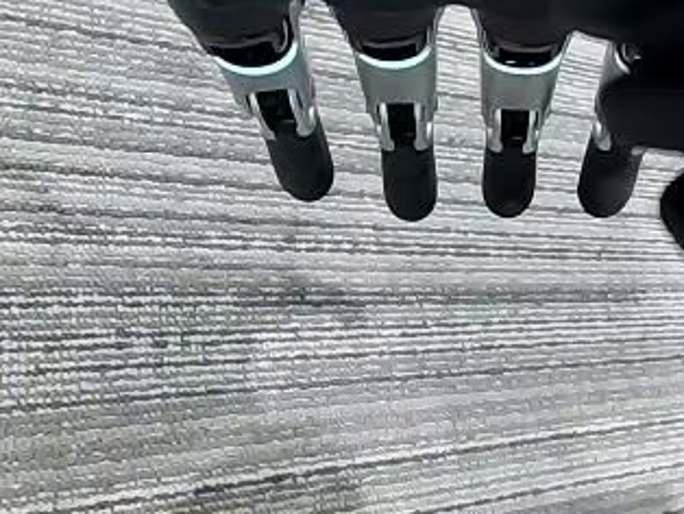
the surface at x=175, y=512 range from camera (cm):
31.7
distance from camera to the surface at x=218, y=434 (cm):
33.6
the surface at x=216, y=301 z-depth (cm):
35.9
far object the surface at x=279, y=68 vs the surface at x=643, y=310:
surface at x=643, y=310
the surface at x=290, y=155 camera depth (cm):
17.0
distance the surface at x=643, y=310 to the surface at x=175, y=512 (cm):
34.2
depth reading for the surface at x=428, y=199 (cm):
18.8
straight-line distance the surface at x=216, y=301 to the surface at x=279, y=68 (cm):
23.6
